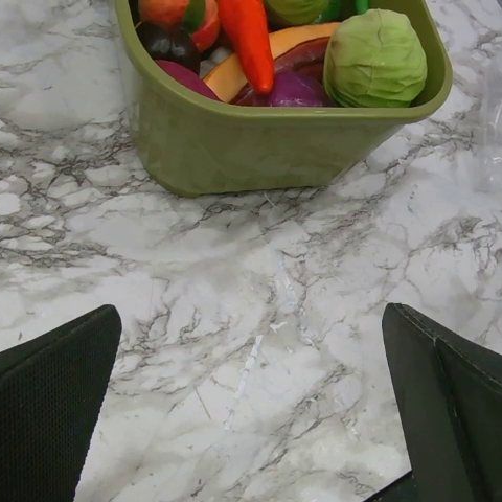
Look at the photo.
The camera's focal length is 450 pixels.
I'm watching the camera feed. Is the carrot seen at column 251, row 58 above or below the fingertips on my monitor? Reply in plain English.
In the image, the carrot seen at column 251, row 58 is above the fingertips.

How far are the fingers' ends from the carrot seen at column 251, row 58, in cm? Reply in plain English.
The separation between the fingertips and the carrot seen at column 251, row 58 measures 27.7 centimeters.

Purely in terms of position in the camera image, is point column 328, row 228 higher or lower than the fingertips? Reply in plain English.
In the camera image, point column 328, row 228 appears higher than the fingertips.

